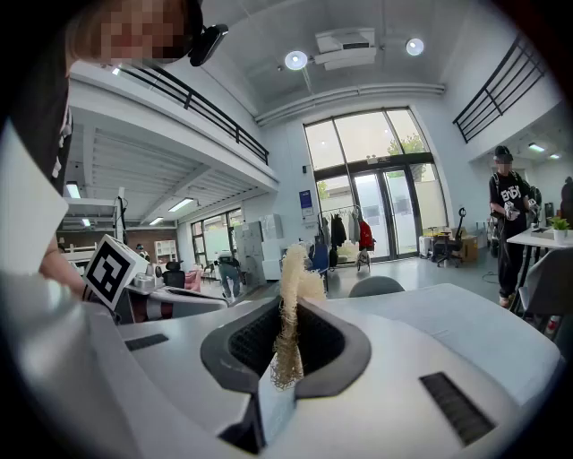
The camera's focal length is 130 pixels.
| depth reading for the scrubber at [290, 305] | 0.3 feet |
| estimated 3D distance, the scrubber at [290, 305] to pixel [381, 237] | 12.7 feet |
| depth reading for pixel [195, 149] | 4.5 feet |
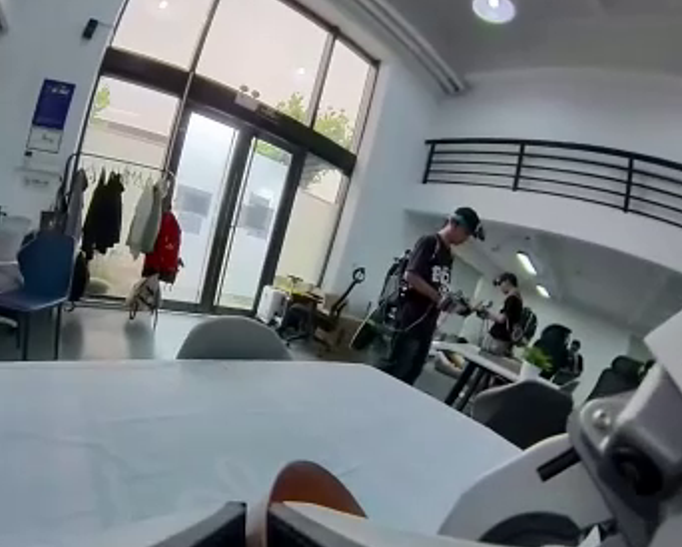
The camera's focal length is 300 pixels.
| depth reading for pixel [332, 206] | 15.6 feet |
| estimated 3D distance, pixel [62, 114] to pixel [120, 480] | 10.9 feet |
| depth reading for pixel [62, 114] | 6.4 feet |
